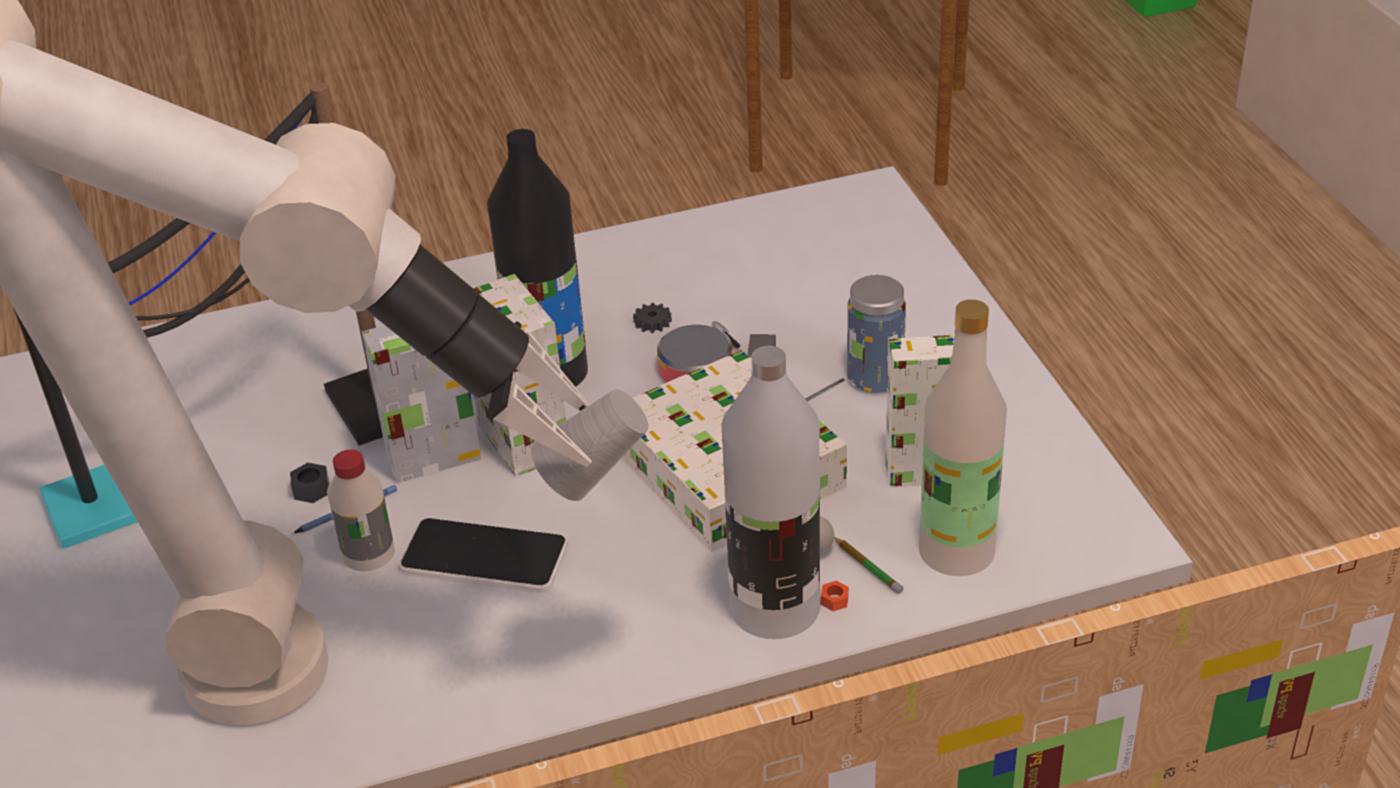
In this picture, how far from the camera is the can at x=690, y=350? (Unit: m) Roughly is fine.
2.0 m

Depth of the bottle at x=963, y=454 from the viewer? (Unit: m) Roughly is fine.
1.7 m

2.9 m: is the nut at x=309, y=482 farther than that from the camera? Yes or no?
No

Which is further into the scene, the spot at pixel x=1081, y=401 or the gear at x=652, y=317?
The spot at pixel x=1081, y=401

